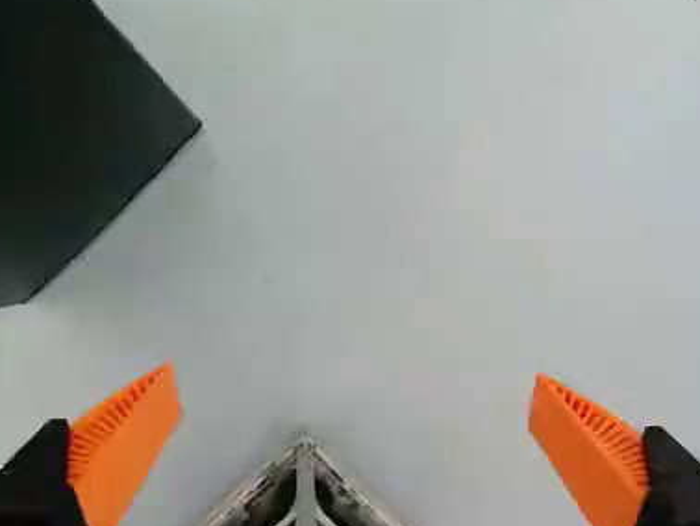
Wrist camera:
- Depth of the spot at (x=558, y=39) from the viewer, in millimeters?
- Around 922 mm.
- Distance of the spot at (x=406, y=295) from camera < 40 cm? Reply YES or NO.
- NO.
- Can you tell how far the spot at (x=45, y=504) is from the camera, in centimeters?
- Around 10.7 cm.
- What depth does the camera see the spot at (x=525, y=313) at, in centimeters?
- Around 92.5 cm.
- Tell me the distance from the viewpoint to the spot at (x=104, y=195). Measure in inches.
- Around 28.6 in.
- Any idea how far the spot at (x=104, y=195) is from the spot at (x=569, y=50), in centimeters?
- Around 92.6 cm.
